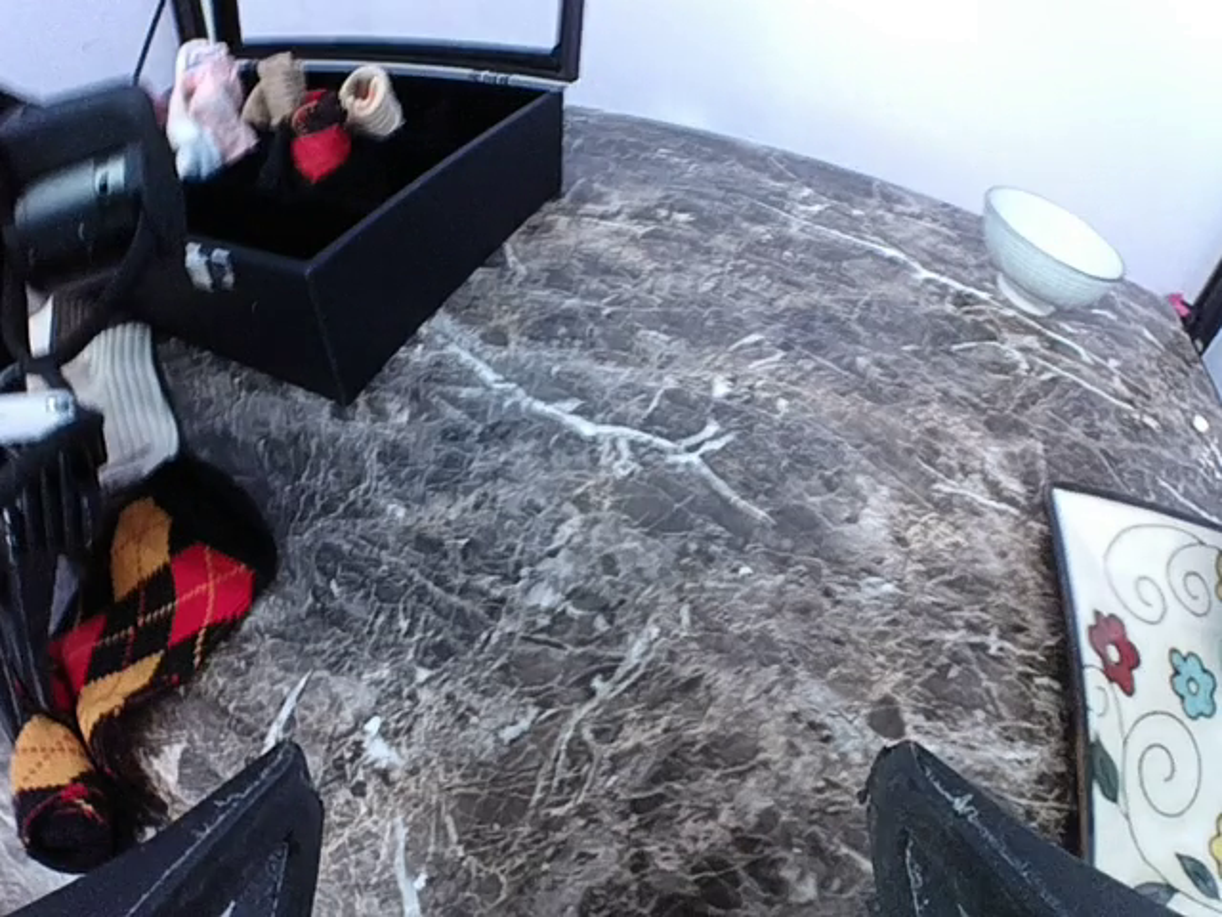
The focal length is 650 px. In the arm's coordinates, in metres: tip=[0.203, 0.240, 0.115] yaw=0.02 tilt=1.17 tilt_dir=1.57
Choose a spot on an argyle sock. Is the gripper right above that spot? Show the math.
Argyle sock: at (184, 564)
Going straight down, the gripper lands at: (578, 863)
Offset right in the picture ≈ -0.153 m
Offset up in the picture ≈ 0.090 m
Picture right, in the arm's axes = (cos(yaw), sin(yaw)) = (cos(0.02), sin(0.02)) = (1.000, 0.020)
Picture up, in the arm's axes = (-sin(yaw), cos(yaw)) = (-0.020, 1.000)
Move = offset right × picture right + offset up × picture up = -0.153 × (1.000, 0.020) + 0.090 × (-0.020, 1.000) = (-0.155, 0.087) m
Goal = tip + move = (0.203, 0.240) + (-0.155, 0.087) = (0.048, 0.327) m
Length of the move = √((-0.155)² + 0.087²) = 0.178 m
Lined up (within 0.02 m)? 0.178 ≥ 0.02, so no
